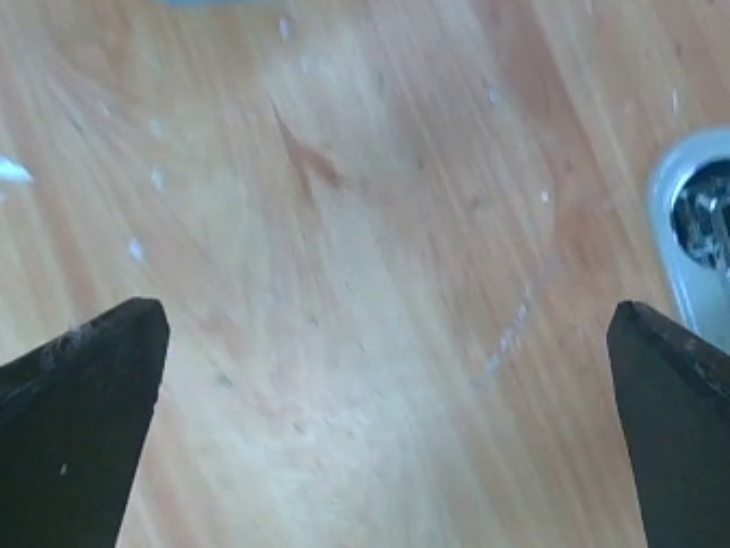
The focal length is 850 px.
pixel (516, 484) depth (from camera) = 22.8 cm.
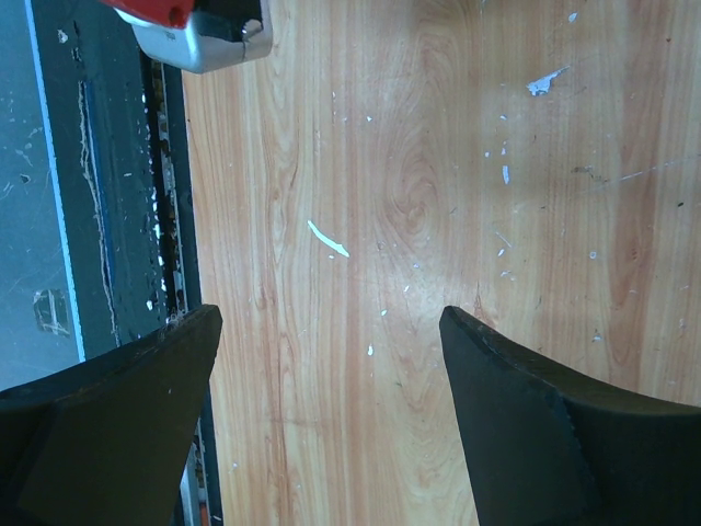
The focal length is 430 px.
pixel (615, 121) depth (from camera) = 18.2 cm.
